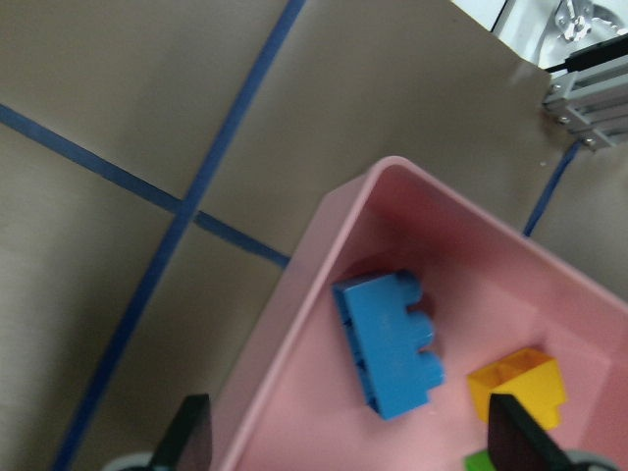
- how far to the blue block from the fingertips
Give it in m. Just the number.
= 0.150
